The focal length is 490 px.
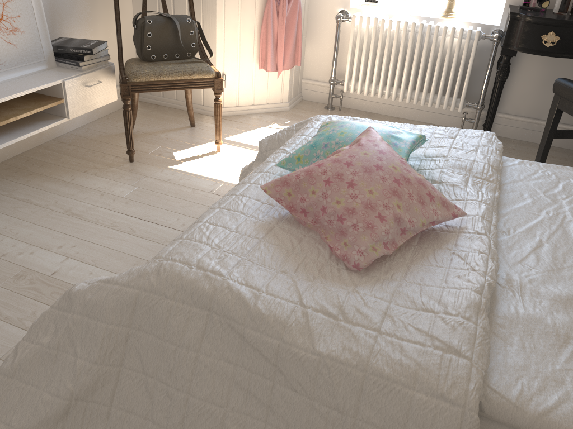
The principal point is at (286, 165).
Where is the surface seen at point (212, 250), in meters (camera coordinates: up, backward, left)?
(-0.19, -1.09, 0.16)

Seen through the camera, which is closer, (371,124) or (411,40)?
(371,124)

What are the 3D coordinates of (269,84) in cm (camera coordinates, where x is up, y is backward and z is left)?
(54, -333, 11)

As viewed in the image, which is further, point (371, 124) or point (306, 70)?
point (306, 70)

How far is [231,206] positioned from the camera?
1271 millimetres

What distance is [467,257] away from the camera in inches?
42.9

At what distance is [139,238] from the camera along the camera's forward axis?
198cm

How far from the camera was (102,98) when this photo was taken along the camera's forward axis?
102 inches

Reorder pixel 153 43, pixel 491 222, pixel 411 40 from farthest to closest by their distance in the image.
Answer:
pixel 411 40 → pixel 153 43 → pixel 491 222

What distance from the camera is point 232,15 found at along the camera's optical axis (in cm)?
302

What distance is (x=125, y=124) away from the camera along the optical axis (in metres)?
2.48

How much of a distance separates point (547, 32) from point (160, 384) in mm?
2525

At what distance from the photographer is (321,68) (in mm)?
3552

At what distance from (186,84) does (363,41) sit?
137cm

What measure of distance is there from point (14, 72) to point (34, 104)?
173 mm

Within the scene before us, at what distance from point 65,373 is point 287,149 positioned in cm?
90

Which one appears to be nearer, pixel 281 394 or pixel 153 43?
pixel 281 394

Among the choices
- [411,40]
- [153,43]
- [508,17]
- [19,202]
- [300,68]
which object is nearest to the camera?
[19,202]

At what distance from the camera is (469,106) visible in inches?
129

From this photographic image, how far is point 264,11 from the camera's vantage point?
9.95 feet

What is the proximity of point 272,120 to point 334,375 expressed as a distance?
250 cm

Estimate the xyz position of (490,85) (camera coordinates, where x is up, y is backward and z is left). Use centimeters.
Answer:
(51, -318, -131)

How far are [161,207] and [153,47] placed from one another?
853 mm
